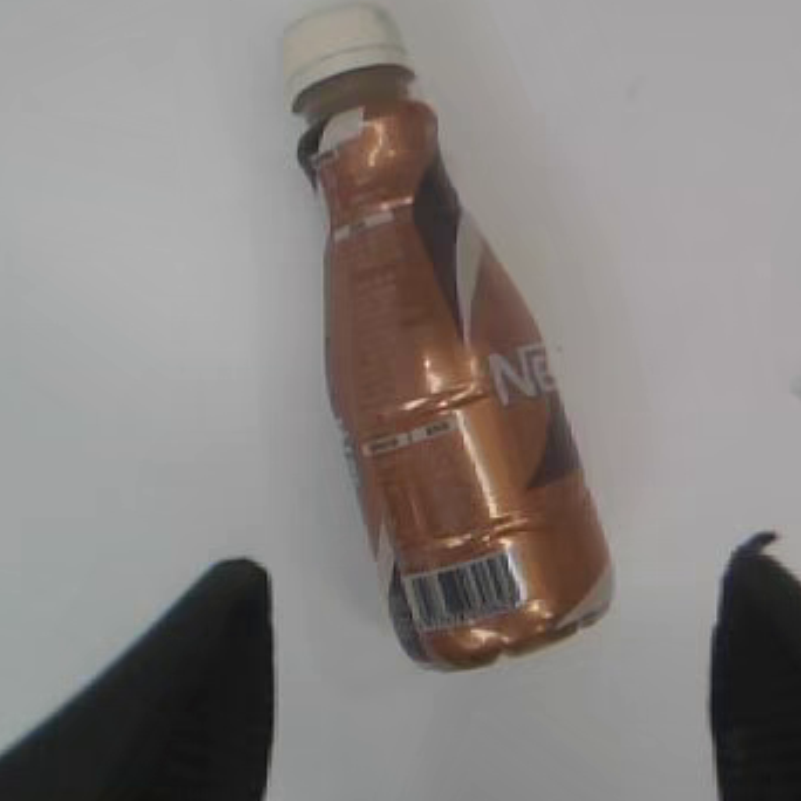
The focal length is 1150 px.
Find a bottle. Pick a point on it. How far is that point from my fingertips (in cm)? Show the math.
Where the fingertips would meet: pixel (493, 639), depth ≈ 12.0 cm
Bottle: pixel (483, 528), depth ≈ 26.7 cm
Ahead = object depth - fingertip depth = 26.7 - 12.0 = 14.7 cm
Right of the fingertips ≈ 0.1 cm
Down from the fingertips ≈ 1.3 cm
Straight-line distance = √(ahead² + right² + down²) = √(14.7² + 0.1² + 1.3²) = 14.8 cm
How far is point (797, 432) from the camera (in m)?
0.334
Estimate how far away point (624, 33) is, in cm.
33.6
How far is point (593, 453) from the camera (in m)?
0.327
